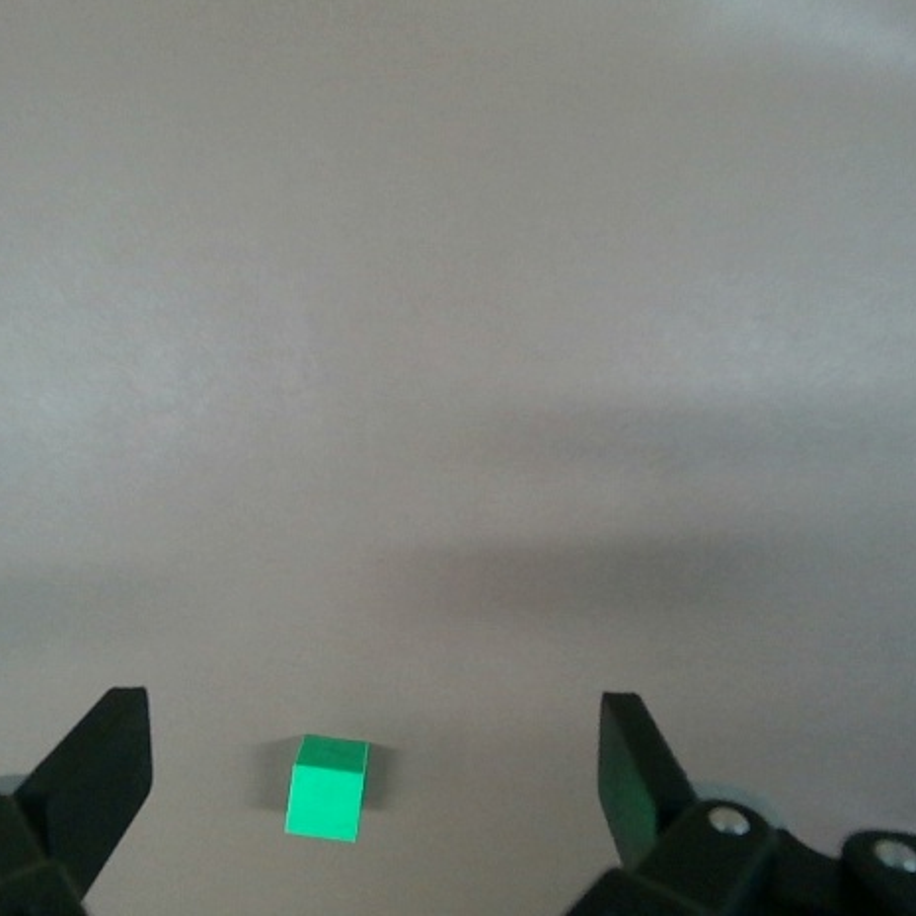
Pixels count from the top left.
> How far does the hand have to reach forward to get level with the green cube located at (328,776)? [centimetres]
19.1 cm.
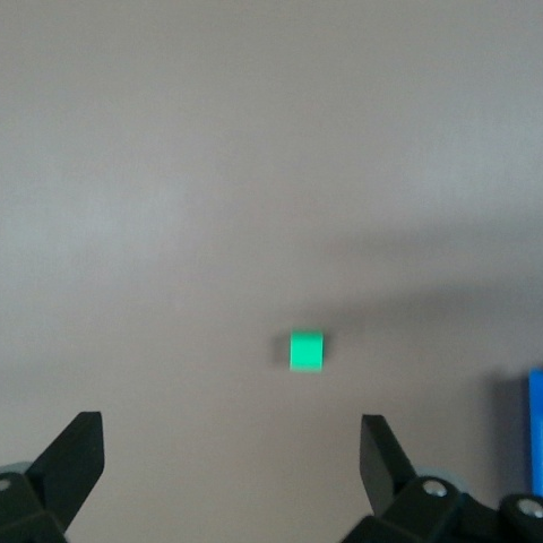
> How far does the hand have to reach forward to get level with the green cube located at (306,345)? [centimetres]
32.0 cm.
